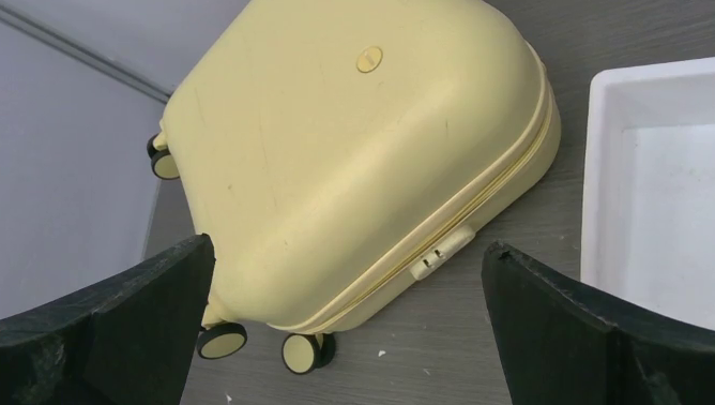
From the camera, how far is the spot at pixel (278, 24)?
about 51.4 centimetres
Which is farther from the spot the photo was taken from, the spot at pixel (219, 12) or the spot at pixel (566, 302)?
the spot at pixel (219, 12)
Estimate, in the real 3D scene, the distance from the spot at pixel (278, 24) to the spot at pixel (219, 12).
about 36.2 centimetres
